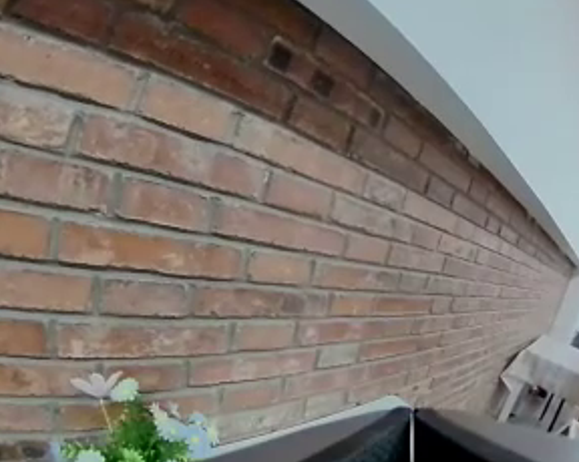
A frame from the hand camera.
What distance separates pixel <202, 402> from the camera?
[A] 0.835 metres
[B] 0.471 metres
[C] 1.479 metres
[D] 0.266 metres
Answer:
[B] 0.471 metres
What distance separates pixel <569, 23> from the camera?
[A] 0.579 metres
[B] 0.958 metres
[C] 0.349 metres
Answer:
[A] 0.579 metres
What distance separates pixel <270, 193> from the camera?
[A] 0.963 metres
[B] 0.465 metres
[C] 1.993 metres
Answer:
[B] 0.465 metres
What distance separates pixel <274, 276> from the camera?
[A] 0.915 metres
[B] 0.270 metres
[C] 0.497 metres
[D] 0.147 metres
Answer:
[C] 0.497 metres
